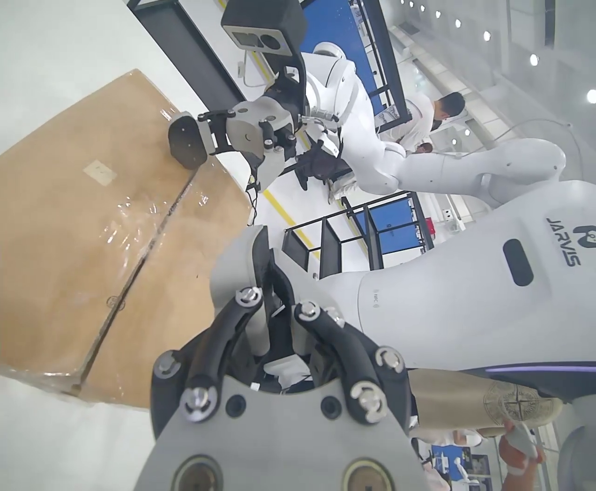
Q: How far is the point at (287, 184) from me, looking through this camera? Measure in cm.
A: Estimated at 233.4cm.
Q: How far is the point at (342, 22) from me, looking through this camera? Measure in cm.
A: Estimated at 206.4cm.
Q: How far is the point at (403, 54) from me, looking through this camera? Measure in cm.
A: Estimated at 424.1cm.
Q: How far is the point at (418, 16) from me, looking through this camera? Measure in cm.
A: Estimated at 397.6cm.
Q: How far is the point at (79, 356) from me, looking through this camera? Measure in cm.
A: Estimated at 15.0cm.
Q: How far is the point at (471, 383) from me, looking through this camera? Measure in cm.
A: Estimated at 91.4cm.
